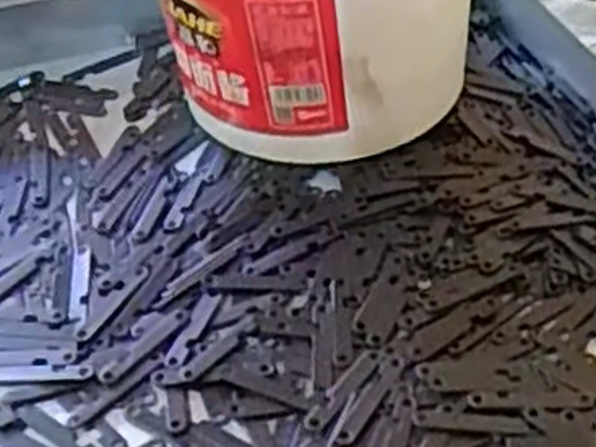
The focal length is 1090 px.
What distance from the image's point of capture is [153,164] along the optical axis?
0.583 meters

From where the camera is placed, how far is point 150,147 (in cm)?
59.5

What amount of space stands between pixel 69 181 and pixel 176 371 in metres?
0.151

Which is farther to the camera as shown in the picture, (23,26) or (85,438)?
(23,26)

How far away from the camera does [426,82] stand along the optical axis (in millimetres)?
562

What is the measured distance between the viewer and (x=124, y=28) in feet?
2.247

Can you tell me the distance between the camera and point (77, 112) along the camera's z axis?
24.44 inches

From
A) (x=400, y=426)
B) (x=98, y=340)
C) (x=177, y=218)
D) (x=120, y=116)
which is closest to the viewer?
(x=400, y=426)

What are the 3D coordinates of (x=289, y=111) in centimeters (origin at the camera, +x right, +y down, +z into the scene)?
(-0.4, -5.7, 55.6)

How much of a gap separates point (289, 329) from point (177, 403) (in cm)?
6.1

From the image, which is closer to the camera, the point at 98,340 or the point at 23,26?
the point at 98,340

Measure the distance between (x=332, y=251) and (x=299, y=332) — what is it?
55mm

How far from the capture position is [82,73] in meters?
0.656

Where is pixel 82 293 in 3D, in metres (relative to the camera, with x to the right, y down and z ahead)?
(-0.102, 0.033, 0.515)

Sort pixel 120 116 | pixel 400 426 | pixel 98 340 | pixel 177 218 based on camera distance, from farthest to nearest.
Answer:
pixel 120 116
pixel 177 218
pixel 98 340
pixel 400 426

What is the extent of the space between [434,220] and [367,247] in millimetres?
38

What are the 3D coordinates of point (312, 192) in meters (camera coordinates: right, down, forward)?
(0.008, -0.016, 0.559)

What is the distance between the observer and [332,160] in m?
0.574

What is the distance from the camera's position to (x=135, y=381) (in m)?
0.472

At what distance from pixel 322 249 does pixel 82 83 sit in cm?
20.9

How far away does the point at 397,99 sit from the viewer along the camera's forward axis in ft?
1.855

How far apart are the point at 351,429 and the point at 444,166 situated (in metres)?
0.173

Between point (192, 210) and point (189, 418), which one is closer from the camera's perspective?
point (189, 418)
